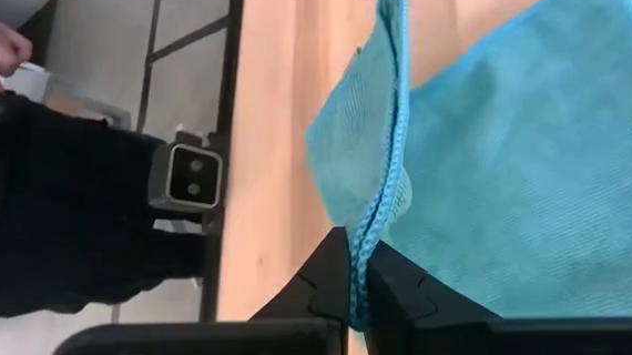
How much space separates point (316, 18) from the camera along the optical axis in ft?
0.915

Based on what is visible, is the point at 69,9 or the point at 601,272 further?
the point at 69,9

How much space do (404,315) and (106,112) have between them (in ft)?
4.780

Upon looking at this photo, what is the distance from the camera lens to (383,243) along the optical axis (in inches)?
3.65

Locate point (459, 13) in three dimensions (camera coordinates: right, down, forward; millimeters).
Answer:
(86, -97, 213)

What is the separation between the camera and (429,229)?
0.634 feet

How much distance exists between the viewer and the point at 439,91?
20.3 cm

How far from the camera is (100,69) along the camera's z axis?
8.071ft

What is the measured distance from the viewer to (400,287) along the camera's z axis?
0.069 m

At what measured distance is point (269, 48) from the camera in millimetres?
303

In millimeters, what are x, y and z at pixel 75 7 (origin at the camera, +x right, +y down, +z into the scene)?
(-1963, -1392, 2985)

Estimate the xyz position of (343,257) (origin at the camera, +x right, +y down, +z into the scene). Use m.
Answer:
(0.006, 0.018, 0.082)

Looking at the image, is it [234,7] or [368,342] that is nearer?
[368,342]

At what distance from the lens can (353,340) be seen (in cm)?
21.0

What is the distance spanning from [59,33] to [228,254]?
3.740 metres

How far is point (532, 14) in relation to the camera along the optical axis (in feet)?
0.603

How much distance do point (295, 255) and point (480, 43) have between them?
17.1 cm

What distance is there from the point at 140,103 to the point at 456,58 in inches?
84.20

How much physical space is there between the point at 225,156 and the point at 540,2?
237mm

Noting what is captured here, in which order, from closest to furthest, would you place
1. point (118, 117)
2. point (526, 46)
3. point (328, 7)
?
point (526, 46) → point (328, 7) → point (118, 117)

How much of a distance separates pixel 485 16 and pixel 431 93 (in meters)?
0.054

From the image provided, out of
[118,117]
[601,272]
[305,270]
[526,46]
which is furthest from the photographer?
[118,117]

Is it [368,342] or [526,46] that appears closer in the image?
[368,342]
